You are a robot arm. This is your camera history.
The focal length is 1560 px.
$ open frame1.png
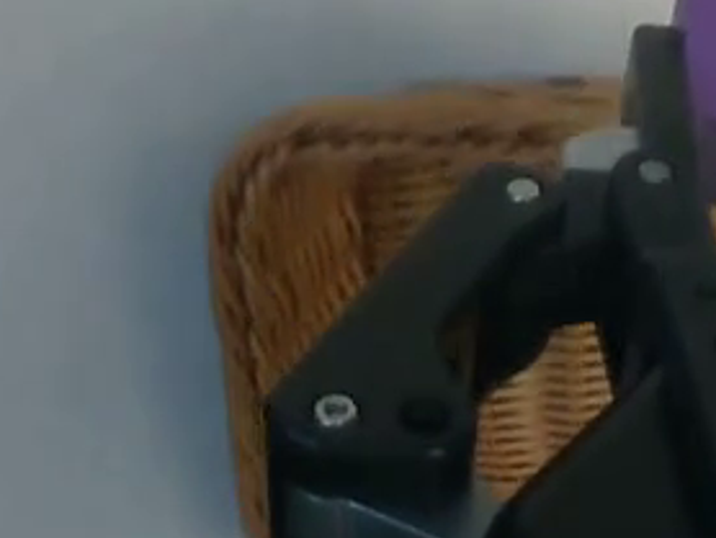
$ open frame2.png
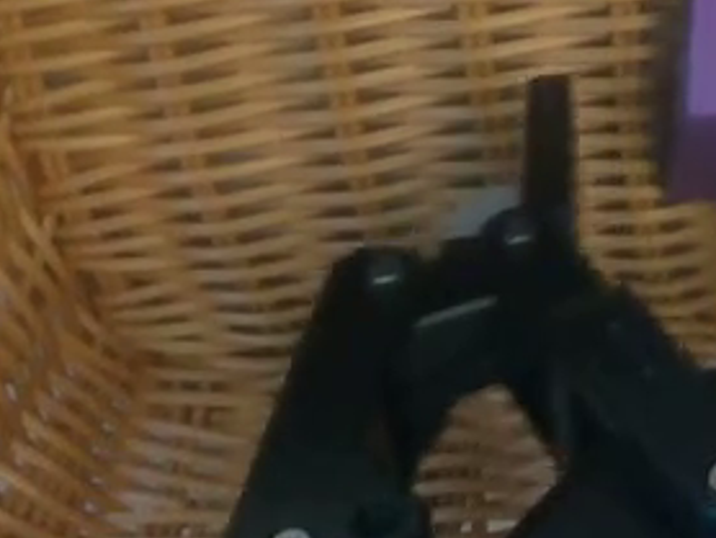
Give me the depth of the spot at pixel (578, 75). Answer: 27.8 centimetres
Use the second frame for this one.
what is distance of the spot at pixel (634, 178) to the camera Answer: 28.7 centimetres
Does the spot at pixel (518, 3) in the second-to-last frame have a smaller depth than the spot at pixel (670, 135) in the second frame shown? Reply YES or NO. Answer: NO
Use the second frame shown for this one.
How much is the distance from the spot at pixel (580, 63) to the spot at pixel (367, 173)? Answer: 4.5 centimetres
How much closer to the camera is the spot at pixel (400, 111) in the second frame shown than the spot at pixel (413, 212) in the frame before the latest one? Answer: 15.1 centimetres
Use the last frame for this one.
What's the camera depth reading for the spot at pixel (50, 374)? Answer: 30.6 centimetres
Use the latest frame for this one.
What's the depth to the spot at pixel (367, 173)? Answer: 29.2 centimetres
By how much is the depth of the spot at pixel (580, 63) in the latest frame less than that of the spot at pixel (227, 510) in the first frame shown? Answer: 24.7 centimetres
